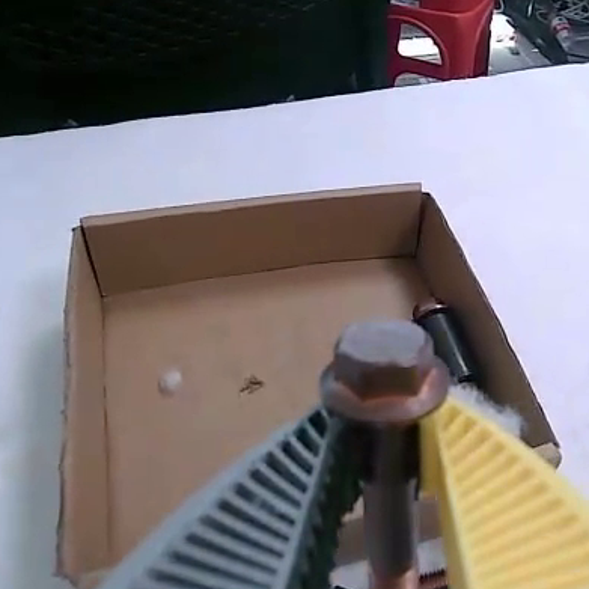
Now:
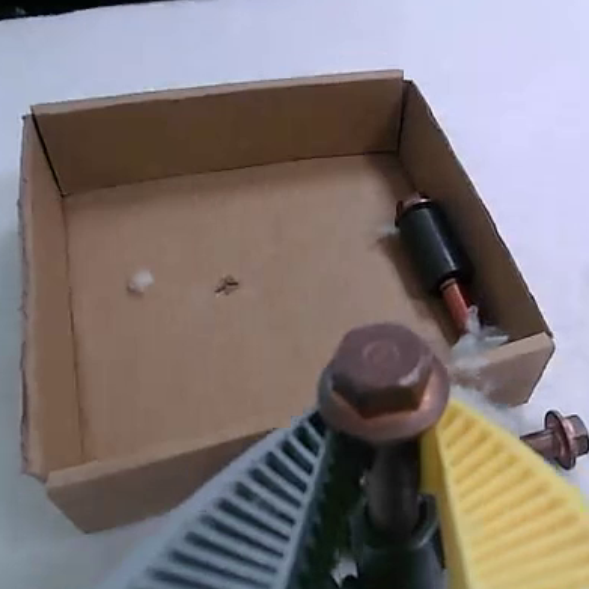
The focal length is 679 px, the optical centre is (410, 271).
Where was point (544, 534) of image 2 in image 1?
on the gripper
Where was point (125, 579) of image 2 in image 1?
on the gripper
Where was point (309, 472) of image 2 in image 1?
on the gripper
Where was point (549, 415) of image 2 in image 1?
out of view
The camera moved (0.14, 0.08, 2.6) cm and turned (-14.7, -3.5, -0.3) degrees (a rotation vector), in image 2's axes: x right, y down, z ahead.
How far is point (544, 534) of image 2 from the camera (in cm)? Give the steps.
Same point in image 1: it moves with the camera, so can't triangulate
Estimated depth: about 9.5 cm
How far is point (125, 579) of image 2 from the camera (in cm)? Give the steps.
Same point in image 1: it moves with the camera, so can't triangulate
Estimated depth: about 8.5 cm
